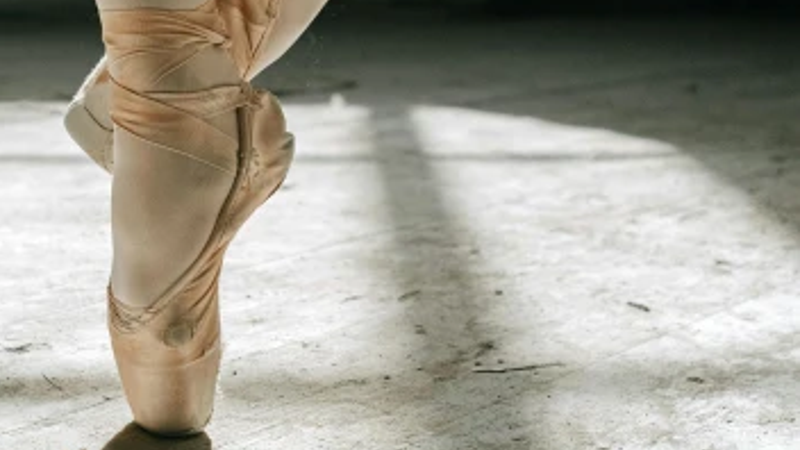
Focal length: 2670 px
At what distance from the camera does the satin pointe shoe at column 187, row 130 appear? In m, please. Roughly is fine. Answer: around 1.8 m
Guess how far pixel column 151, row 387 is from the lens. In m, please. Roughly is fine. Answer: around 1.9 m
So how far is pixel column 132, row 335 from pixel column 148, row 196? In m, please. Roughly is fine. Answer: around 0.1 m
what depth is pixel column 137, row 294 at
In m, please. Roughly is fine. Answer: around 1.8 m
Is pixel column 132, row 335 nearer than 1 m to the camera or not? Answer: no
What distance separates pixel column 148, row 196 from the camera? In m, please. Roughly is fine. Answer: around 1.8 m
